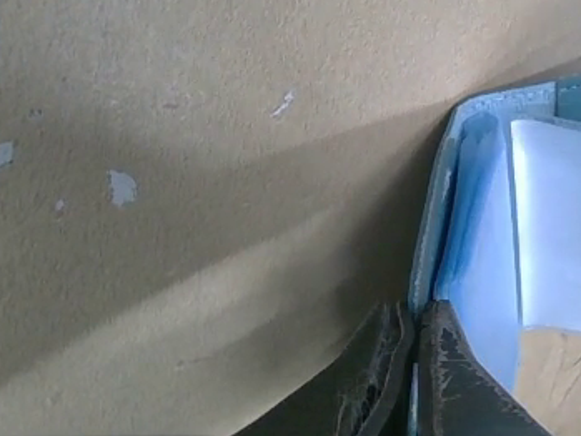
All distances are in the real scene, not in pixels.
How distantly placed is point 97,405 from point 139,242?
36 mm

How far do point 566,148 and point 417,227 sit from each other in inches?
1.84

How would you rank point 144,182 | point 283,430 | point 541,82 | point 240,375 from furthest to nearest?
1. point 541,82
2. point 240,375
3. point 144,182
4. point 283,430

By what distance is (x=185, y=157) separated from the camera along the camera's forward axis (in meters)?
0.146

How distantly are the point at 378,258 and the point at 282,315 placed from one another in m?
0.032

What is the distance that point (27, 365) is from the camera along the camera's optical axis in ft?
0.472

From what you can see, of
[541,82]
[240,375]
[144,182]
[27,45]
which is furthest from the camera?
[541,82]

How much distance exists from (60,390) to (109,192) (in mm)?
40

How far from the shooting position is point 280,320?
180mm

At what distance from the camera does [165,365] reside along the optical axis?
0.164m

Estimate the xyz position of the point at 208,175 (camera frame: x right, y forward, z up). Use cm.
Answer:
(-1.5, 15.1, 0.9)

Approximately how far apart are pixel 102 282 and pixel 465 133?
3.84 inches

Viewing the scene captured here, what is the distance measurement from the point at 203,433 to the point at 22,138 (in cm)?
8.6

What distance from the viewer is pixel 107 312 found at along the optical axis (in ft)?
0.490

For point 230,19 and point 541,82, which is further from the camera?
point 541,82

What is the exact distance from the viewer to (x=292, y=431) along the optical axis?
0.266 feet

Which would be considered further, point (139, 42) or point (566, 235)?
point (566, 235)

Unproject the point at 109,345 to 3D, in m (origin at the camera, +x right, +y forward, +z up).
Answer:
(-0.034, 0.153, -0.025)

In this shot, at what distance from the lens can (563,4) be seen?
20.0 centimetres

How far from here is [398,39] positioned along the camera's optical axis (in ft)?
0.547

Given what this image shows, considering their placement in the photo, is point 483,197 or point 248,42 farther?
point 483,197

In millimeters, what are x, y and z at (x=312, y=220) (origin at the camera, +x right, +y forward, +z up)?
(6, 173, -1)

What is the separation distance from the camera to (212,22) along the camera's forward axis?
13.8 cm
